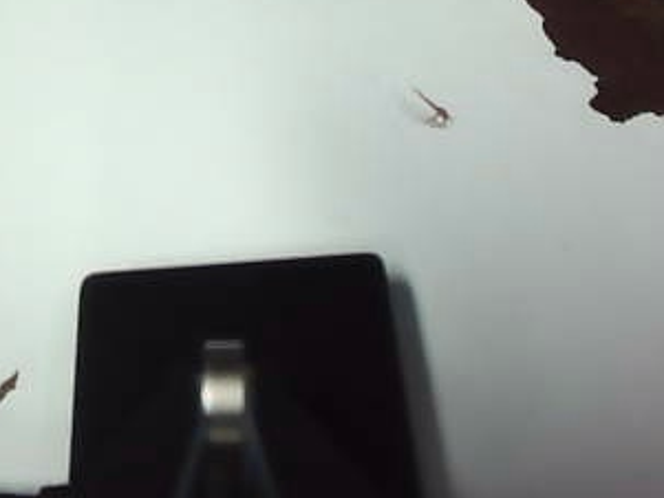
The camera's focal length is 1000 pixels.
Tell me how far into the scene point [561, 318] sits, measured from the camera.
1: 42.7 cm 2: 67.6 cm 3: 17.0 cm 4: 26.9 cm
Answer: 3: 17.0 cm
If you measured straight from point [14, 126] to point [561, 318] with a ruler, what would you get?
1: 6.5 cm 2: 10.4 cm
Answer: 2: 10.4 cm
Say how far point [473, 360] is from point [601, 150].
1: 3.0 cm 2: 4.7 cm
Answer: 2: 4.7 cm
